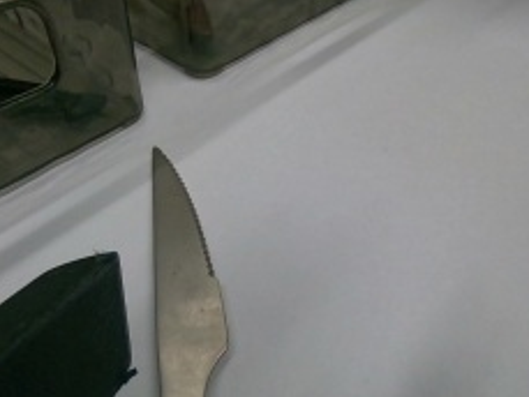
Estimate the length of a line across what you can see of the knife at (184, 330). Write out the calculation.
Actual size ≈ 2.2 cm
Edge pixels: (155, 331), (227, 329)
Apparent size = √((227 − 155)² + (331 − 329)²) = 72 px
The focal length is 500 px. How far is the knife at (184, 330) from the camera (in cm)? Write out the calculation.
Distance from the camera = focal length × actual size ÷ apparent size = 500 × 2.2 ÷ 72 = 15.3 cm
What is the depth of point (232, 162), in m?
0.206
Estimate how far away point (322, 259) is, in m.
0.181
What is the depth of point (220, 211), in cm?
19.0
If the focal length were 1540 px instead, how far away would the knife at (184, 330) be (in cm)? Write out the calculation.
Distance from the camera = focal length × actual size ÷ apparent size = 1540 × 2.2 ÷ 72 = 47.1 cm
